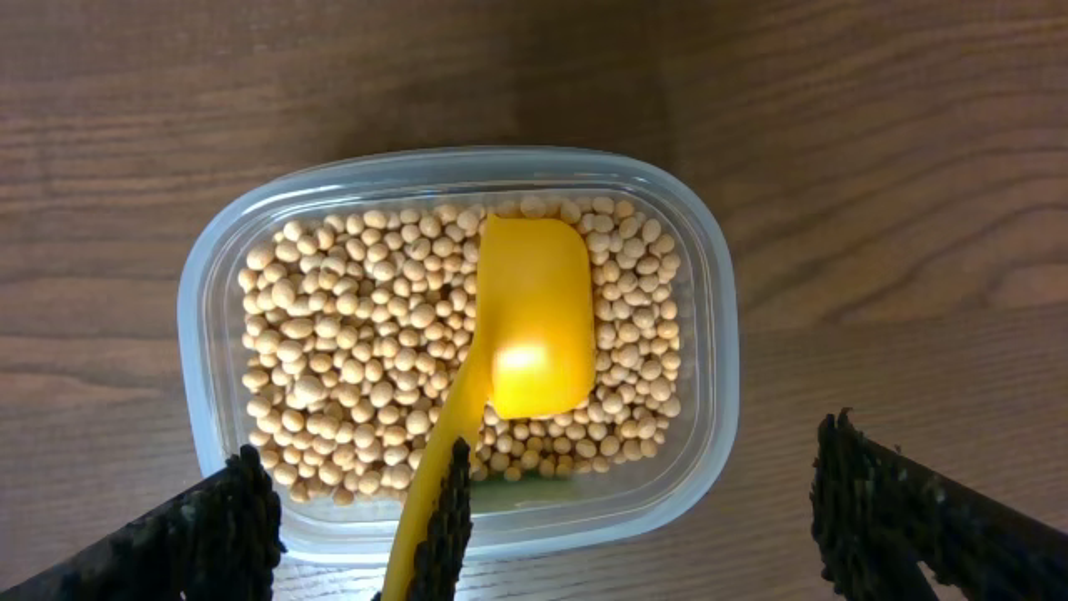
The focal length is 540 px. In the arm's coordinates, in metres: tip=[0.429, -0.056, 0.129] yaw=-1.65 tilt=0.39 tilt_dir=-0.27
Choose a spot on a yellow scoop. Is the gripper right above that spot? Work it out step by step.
Yellow scoop: at (528, 366)
Where the gripper would land: (513, 408)
Gap right in the picture: about 0.004 m
Gap up in the picture: about 0.012 m
Picture right, in the arm's axes = (cos(yaw), sin(yaw)) = (cos(-1.65), sin(-1.65)) = (-0.079, -0.997)
Picture up, in the arm's axes = (-sin(yaw), cos(yaw)) = (0.997, -0.079)
Move = gap right * picture right + gap up * picture up = 0.004 * (-0.079, -0.997) + 0.012 * (0.997, -0.079) = (0.012, -0.005) m
Goal = tip + move = (0.429, -0.056) + (0.012, -0.005) = (0.441, -0.061) m
Length of the move = sqrt(0.012^2 + (-0.005)^2) = 0.013 m
Lined up (within 0.02 m)? 0.013 < 0.02, so yes
